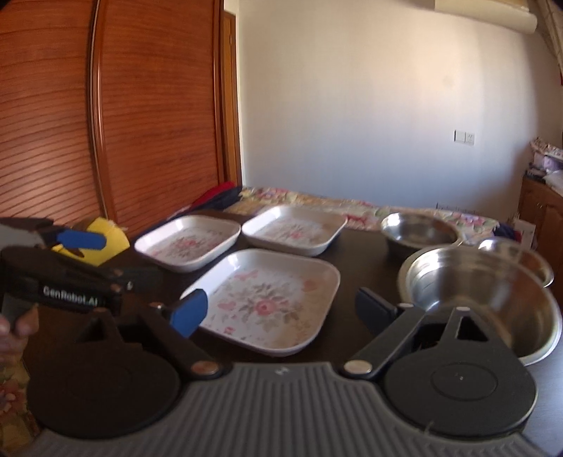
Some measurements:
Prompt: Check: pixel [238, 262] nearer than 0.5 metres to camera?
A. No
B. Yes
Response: B

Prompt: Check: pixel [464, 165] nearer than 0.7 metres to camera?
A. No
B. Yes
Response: A

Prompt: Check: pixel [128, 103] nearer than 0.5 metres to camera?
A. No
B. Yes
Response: A

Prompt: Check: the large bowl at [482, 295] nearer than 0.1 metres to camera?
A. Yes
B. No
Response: B

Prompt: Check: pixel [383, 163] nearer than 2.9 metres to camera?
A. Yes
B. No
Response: A

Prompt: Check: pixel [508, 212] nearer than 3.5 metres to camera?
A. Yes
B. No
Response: A

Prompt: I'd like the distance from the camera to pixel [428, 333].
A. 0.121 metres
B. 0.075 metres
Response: B

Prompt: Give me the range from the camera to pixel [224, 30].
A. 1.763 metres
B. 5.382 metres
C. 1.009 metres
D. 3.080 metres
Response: C

